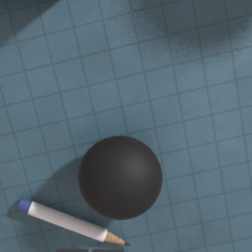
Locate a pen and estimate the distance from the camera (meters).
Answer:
(68, 222), 0.265 meters

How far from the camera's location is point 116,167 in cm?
21.7

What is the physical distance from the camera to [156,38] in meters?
0.257

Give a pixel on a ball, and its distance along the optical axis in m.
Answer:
(120, 177), 0.215 m

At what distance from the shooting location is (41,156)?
26.5 cm

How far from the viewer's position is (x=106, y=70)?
0.845 feet

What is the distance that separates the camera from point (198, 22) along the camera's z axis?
0.258m

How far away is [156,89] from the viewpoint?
0.263m
